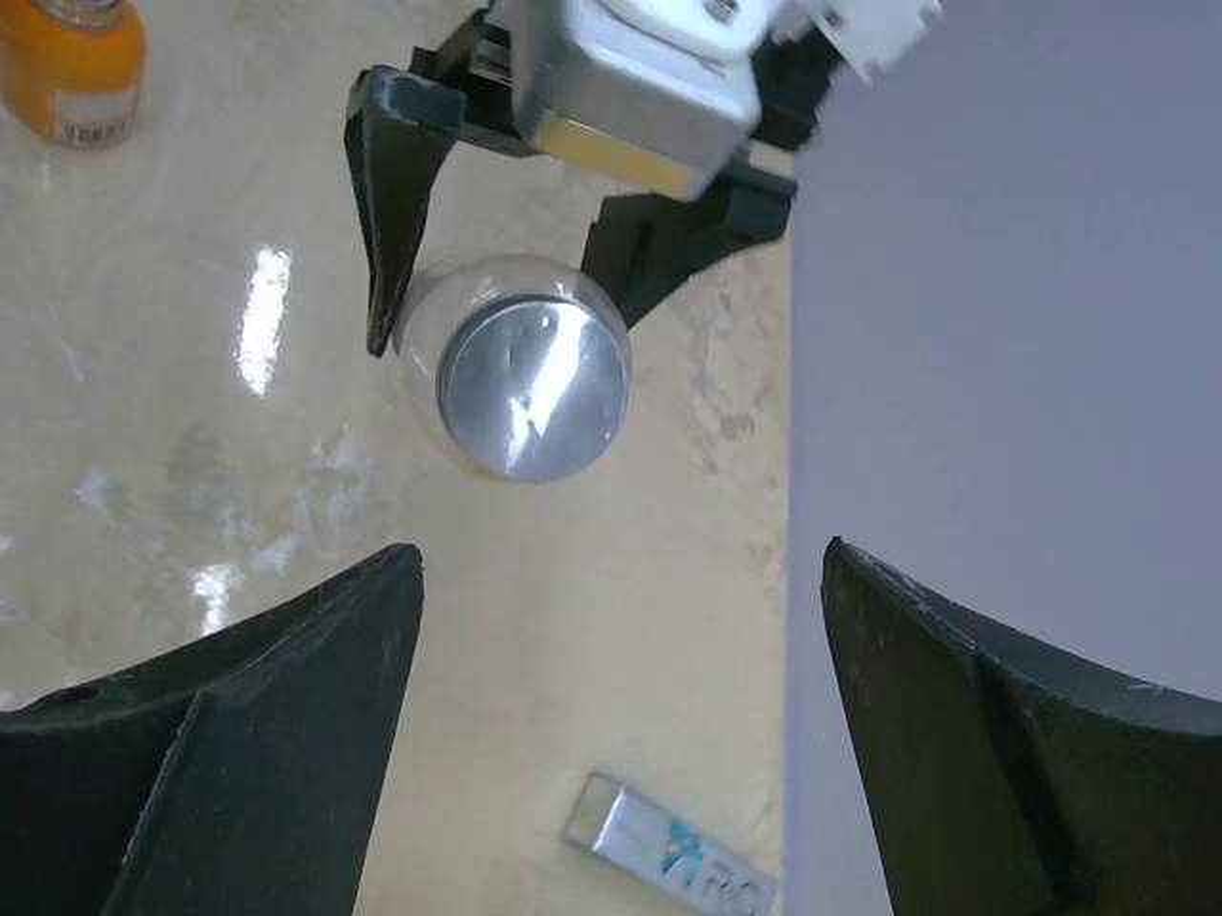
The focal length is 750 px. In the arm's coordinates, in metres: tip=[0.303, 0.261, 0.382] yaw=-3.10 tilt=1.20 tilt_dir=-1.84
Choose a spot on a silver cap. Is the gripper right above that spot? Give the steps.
Silver cap: pixel (531, 373)
Where the gripper would land: (242, 608)
Error right in the image ≈ 0.009 m
Error up in the image ≈ 0.056 m
Image right, in the arm's axes = (cos(yaw), sin(yaw)) = (cos(-3.10), sin(-3.10)) = (-0.999, -0.042)
Image up, in the arm's axes = (-sin(yaw), cos(yaw)) = (0.042, -0.999)
Move = error right × image right + error up × image up = 0.009 × (-0.999, -0.042) + 0.056 × (0.042, -0.999) = (-0.007, -0.056) m
New position = tip + move = (0.303, 0.261) + (-0.007, -0.056) = (0.296, 0.205) m
Length of the move = √((-0.007)² + (-0.056)²) = 0.056 m
Lined up (within 0.02 m)? 0.056 ≥ 0.02, so no
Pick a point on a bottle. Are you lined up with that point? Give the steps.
Bottle: pixel (510, 342)
Where the gripper would land: (242, 608)
Error right in the image ≈ 0.001 m
Error up in the image ≈ 0.063 m
Image right, in the arm's axes = (cos(yaw), sin(yaw)) = (cos(-3.10), sin(-3.10)) = (-0.999, -0.042)
Image up, in the arm's axes = (-sin(yaw), cos(yaw)) = (0.042, -0.999)
Move = error right × image right + error up × image up = 0.001 × (-0.999, -0.042) + 0.063 × (0.042, -0.999) = (0.002, -0.063) m
New position = tip + move = (0.303, 0.261) + (0.002, -0.063) = (0.305, 0.198) m
Length of the move = √(0.002² + (-0.063)²) = 0.063 m
Lined up (within 0.02 m)? 0.063 ≥ 0.02, so no
